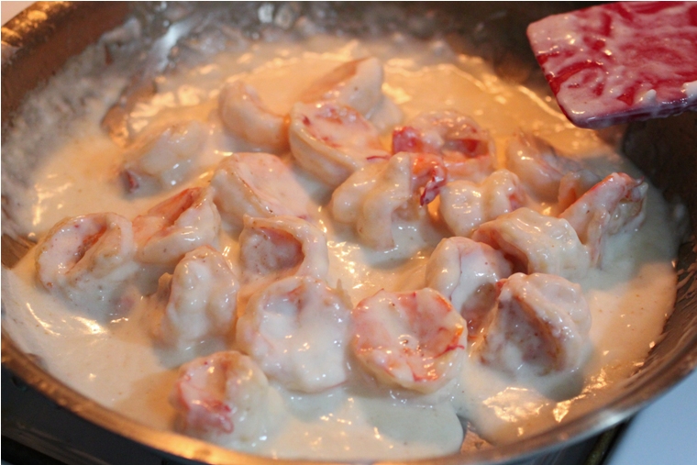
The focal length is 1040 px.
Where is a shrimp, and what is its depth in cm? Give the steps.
Position in the image: (536, 243)
Endpoints: (481, 225), (589, 261)
Apparent size = sqrt((589 - 481)**2 + (261 - 225)**2) = 114 px
Physical size ~ 4.2 cm
Depth = focal length * physical size / apparent size = 1040 * 4.2 / 114 = 38.3 cm
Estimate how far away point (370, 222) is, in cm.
40.1
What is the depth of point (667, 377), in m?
0.335
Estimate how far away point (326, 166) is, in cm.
42.0
